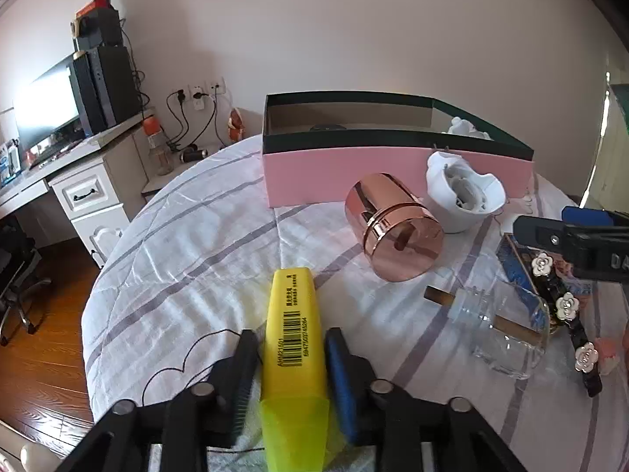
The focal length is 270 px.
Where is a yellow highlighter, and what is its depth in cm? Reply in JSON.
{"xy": [293, 395], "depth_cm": 7.8}
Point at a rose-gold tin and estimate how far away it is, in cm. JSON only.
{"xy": [399, 236], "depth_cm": 12.5}
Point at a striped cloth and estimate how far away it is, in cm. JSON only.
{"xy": [189, 271], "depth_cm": 15.8}
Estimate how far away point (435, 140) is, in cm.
17.3
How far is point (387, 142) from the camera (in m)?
0.176
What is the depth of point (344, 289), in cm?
14.1
